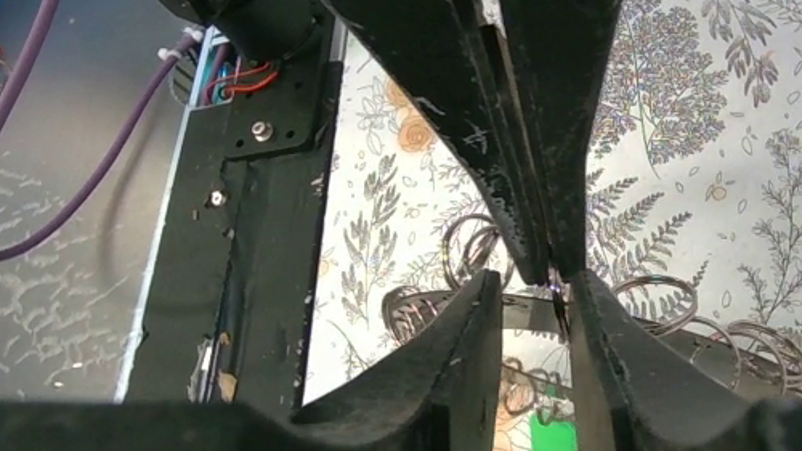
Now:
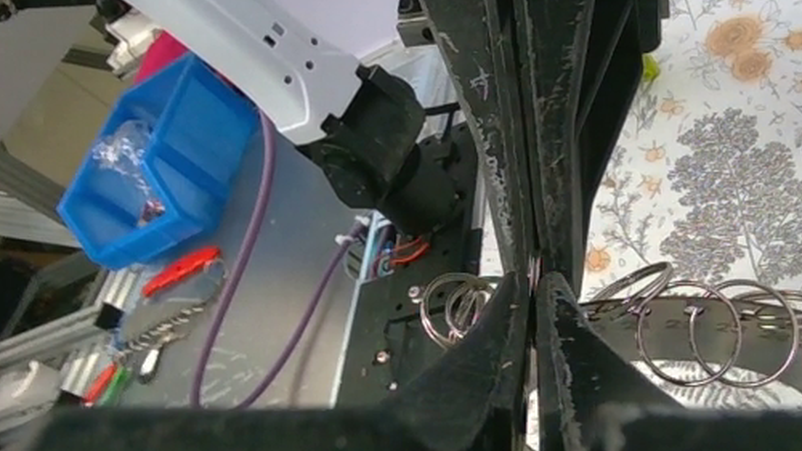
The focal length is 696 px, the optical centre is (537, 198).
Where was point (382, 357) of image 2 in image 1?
[217, 199]
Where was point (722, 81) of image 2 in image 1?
out of view
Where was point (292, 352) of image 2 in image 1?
[100, 183]
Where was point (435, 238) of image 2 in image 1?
[285, 67]
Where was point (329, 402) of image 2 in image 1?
[151, 247]
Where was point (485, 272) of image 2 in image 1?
[345, 112]
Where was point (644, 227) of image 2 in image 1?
hidden
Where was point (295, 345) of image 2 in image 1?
[106, 176]
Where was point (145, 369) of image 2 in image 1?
out of view
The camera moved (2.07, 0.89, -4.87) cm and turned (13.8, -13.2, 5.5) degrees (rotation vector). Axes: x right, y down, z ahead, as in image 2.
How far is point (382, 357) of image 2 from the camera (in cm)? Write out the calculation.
In image 1: (217, 199)
Lens distortion: small
Corrected for the turn = (217, 199) rotated by (-13.8, 13.2, -5.5) degrees = (398, 386)
Parallax in y = 386 - 357 = 29 px
Pixels from centre = 386 - 198 = 188 px
Depth = (focal length · move down - pixels from centre · move ahead) / parallax = (696 · 0.89 - 188 · (-4.87)) / 29 = (619.44 - (-915.56)) / 29 = 1535 / 29 = 52.9 cm
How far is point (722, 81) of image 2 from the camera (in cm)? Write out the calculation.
In image 1: out of view, so can't triangulate
Estimated depth ≈ 52.6 cm
